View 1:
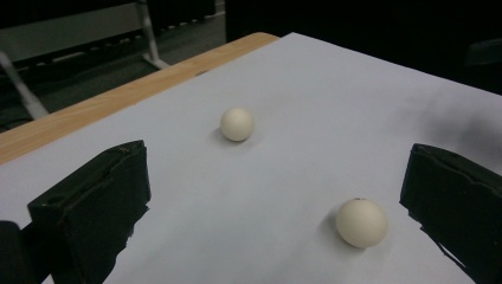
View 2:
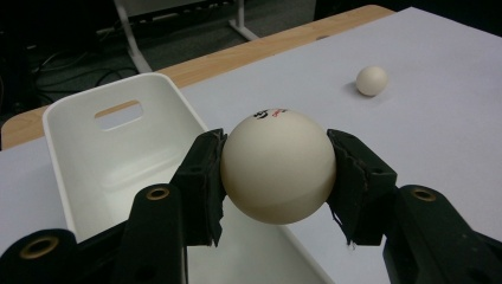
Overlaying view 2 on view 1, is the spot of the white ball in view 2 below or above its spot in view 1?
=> above
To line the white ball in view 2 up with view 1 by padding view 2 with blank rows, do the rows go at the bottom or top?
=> top
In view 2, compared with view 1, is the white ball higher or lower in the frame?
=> higher
